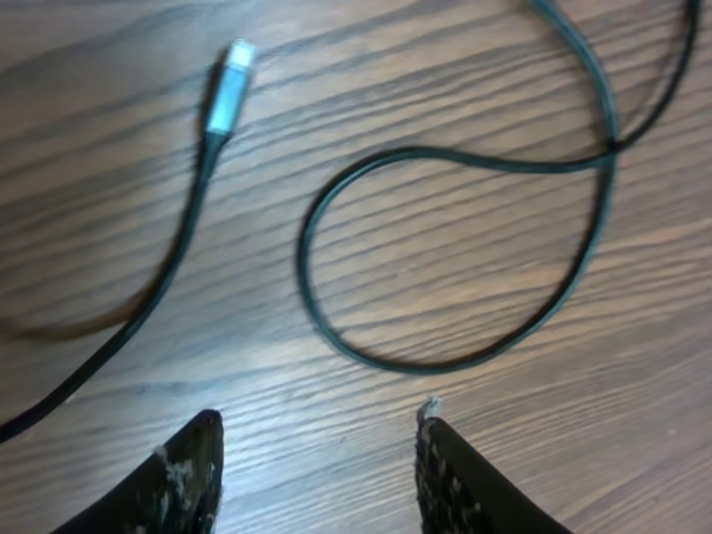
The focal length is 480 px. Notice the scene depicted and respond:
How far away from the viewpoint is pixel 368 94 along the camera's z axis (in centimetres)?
17.7

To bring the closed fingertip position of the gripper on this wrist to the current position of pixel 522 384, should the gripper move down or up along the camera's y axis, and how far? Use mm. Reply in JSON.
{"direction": "down", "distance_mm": 27}

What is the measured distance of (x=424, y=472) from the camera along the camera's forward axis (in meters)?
0.089

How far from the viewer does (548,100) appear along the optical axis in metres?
0.208

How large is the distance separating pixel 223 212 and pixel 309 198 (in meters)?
0.032

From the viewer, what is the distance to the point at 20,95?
0.136 m

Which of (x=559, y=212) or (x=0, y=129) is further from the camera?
(x=559, y=212)

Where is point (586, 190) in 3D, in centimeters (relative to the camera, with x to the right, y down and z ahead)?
(10.7, -3.6, 23.0)

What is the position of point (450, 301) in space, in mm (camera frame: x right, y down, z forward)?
(42, 16, 219)

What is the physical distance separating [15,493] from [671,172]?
1.054 ft

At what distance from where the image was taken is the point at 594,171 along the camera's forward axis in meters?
0.229

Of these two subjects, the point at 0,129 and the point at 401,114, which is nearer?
the point at 0,129

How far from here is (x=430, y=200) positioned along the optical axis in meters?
0.200

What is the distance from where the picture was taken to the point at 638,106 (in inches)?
8.95

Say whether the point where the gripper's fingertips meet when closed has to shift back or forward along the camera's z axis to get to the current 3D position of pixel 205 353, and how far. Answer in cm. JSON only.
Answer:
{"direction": "forward", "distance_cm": 8.7}

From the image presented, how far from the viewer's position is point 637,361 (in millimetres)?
283

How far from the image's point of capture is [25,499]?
17.1 cm

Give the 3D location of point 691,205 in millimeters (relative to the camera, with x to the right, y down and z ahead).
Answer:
(176, -32, 261)

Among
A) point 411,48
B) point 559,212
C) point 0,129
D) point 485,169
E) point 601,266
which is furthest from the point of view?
point 601,266

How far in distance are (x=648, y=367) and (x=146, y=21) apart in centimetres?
30.7

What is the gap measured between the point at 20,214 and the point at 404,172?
13.5 centimetres

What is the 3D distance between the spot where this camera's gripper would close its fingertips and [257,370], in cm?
10.3

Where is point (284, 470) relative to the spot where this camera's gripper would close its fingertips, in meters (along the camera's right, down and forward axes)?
(-0.026, 0.057, 0.117)

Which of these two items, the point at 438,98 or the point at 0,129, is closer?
the point at 0,129

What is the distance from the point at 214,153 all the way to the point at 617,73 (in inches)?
7.06

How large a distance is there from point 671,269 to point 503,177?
129mm

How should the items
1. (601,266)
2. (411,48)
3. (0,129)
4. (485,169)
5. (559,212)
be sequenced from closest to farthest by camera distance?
(0,129)
(411,48)
(485,169)
(559,212)
(601,266)
